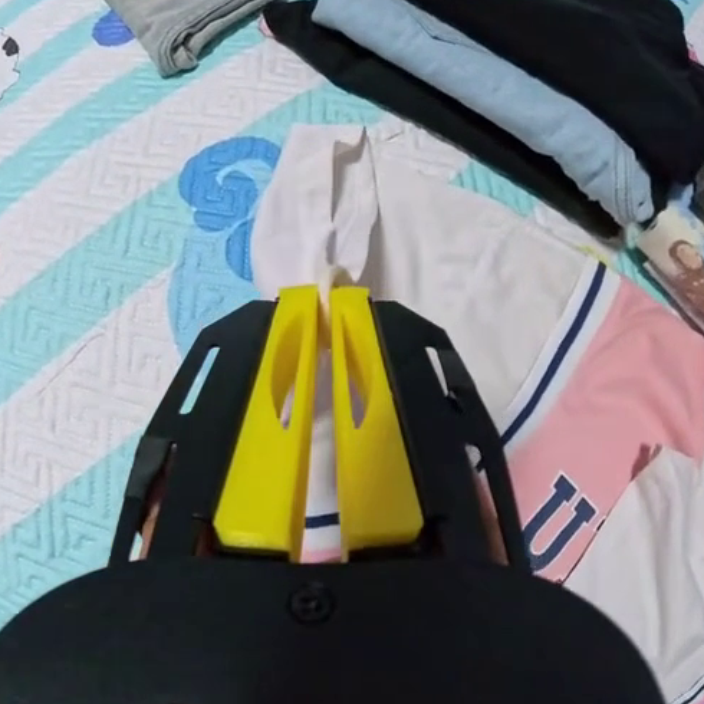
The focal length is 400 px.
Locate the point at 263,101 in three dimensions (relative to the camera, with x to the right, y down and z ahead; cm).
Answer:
(-5.9, -17.0, 23.6)

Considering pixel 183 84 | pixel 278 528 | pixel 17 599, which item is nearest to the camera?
pixel 278 528

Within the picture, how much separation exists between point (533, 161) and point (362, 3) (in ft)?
0.511

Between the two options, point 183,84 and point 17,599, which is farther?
point 183,84

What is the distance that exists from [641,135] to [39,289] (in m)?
0.369

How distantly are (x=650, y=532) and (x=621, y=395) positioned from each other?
9.1 centimetres

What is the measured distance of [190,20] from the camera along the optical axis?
0.220m

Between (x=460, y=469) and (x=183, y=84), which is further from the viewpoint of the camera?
(x=183, y=84)

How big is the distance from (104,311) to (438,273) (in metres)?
0.193

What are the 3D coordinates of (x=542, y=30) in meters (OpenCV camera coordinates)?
(0.118, -0.182, 0.173)

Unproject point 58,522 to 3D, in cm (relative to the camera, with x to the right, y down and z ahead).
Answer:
(-16.2, 10.3, 18.2)

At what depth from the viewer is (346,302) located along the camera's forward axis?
0.110 m

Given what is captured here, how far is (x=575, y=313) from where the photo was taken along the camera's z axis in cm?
21.5

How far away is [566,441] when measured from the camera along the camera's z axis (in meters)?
0.210

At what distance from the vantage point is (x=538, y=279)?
221 mm

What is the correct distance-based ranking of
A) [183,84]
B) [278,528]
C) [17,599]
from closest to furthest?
[278,528], [17,599], [183,84]

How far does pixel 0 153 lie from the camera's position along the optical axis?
0.207 m

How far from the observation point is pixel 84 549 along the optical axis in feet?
0.598

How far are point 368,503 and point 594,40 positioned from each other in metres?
0.269

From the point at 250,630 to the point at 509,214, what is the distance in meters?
0.246

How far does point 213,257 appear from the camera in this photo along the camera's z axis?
0.216 m

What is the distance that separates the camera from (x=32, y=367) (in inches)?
7.57

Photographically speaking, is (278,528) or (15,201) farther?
(15,201)
